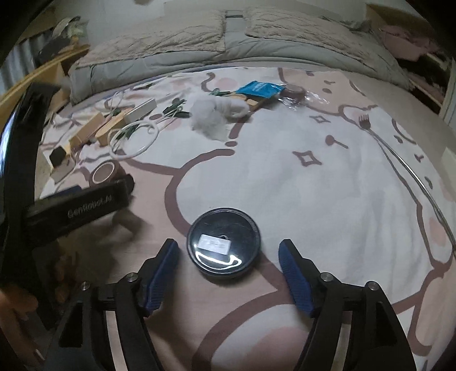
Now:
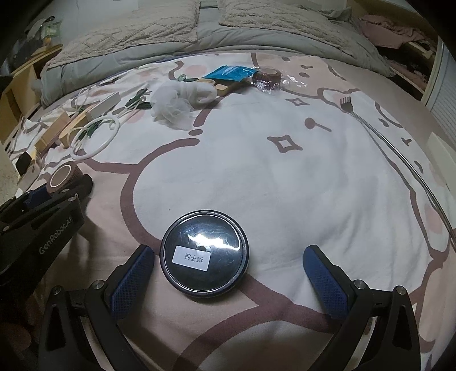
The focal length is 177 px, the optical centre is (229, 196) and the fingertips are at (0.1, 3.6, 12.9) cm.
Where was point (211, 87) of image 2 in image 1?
[244, 103]
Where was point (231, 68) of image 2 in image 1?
[261, 85]
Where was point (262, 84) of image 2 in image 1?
[289, 101]
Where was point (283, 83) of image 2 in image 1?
[307, 100]
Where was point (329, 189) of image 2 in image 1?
[342, 200]
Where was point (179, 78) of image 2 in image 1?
[213, 91]
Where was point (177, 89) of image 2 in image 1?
[214, 103]
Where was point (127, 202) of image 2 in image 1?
[170, 199]
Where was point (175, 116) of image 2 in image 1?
[213, 128]
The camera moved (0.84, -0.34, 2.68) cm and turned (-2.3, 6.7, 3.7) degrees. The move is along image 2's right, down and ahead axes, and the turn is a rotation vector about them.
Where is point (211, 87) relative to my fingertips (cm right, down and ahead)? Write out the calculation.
Match in image 1: (244, 103)
Lens distortion: too large to triangulate
Estimated depth ≈ 17.7 cm
Right of the camera ≈ -2.1 cm
Down from the camera ≈ -12.7 cm
From the fingertips = (right, down, depth) - fingertips = (-2.1, -12.7, 17.7) - (0.1, 3.6, 12.9) = (-2.2, -16.3, 4.8) cm
Is that point where the fingertips would close? no
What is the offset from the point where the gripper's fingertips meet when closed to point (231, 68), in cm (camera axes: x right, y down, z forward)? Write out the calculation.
Match in image 1: (261, 85)
Lens distortion: too large to triangulate
Estimated depth ≈ 21.2 cm
Right of the camera ≈ 0.3 cm
Down from the camera ≈ -18.9 cm
From the fingertips = (right, down, depth) - fingertips = (0.3, -18.9, 21.2) - (0.1, 3.6, 12.9) = (0.2, -22.5, 8.3) cm
Is that point where the fingertips would close? no
